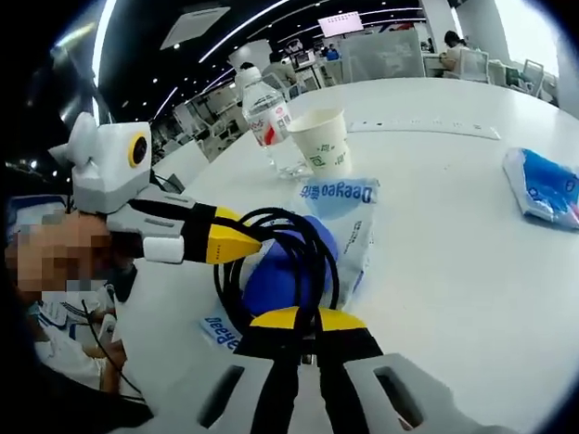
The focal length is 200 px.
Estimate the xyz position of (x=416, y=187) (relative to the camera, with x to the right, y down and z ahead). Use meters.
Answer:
(0.152, -0.036, 0.199)

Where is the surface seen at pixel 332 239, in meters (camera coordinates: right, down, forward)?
(0.044, 0.023, 0.195)

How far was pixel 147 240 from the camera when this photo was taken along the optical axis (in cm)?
10.4

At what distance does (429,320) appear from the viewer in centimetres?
10.7

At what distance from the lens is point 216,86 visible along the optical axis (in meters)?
4.17

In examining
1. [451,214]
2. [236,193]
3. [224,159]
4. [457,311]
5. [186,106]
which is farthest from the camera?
[186,106]

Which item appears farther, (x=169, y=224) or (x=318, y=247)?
(x=318, y=247)

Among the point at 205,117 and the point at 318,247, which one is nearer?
the point at 318,247

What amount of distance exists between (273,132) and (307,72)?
351.5 cm

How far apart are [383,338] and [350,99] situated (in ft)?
2.14

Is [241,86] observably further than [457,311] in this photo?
Yes

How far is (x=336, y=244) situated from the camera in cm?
19.3

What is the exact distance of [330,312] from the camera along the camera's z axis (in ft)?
0.33

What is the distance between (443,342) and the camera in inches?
3.51

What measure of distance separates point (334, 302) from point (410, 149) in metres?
0.26

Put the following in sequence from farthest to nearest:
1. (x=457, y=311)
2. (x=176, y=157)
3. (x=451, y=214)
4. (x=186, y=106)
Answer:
(x=186, y=106), (x=176, y=157), (x=451, y=214), (x=457, y=311)

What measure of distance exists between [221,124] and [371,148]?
14.451ft

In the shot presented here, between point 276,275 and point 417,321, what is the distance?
124mm

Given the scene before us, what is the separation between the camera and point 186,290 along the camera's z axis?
0.24 metres

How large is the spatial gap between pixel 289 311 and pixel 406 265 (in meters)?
0.11

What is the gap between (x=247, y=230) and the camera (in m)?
0.17

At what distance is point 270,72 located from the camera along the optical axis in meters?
2.40

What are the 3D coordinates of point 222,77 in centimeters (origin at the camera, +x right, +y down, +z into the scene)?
(-187.9, -376.3, 407.9)
